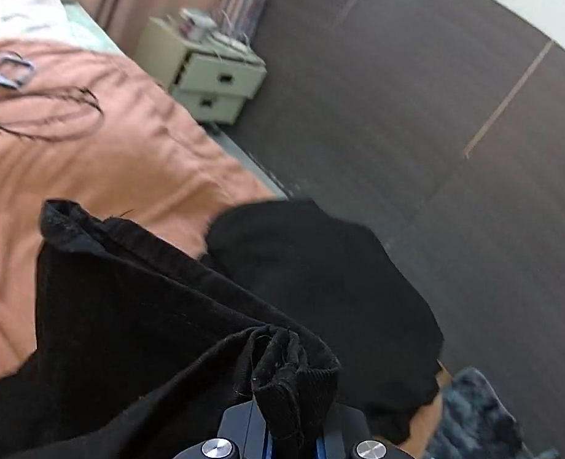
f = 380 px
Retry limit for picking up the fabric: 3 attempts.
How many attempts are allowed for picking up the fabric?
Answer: 3 attempts
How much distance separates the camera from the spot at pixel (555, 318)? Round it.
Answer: It's 95 centimeters away.
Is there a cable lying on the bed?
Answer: Yes, a dark looped one.
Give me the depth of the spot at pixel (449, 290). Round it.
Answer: 117 centimeters.
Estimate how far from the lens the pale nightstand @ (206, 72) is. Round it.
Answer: The pale nightstand @ (206, 72) sits about 130 centimeters away.
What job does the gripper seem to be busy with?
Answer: It seems to be handling a piece of black clothing or cloth, perhaps to fold or move it.
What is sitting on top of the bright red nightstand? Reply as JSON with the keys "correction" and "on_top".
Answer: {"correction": "the nightstand is pale green, not bright red", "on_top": "some small items and cords"}
